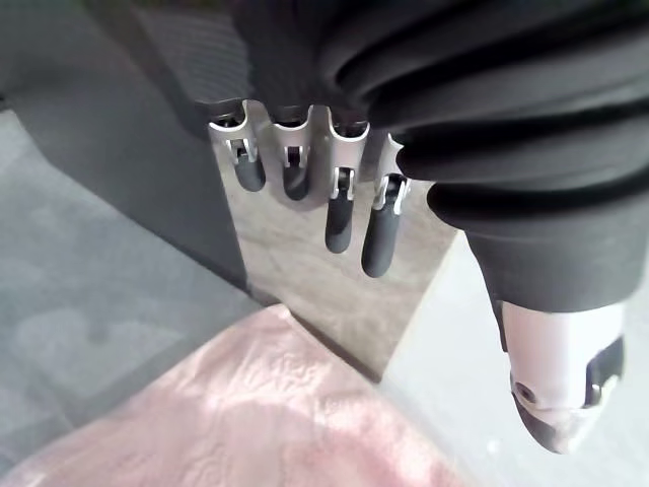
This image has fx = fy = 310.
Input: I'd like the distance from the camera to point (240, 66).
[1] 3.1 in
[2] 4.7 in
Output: [1]
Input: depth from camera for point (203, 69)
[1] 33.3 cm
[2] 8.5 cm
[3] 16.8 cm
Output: [2]
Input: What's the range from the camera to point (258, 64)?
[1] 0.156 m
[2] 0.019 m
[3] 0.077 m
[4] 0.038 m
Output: [3]
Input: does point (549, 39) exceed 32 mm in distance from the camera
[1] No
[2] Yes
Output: [2]
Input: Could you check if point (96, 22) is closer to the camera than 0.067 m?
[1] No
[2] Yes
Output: [1]
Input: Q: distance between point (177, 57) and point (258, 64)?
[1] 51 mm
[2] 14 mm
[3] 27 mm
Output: [3]
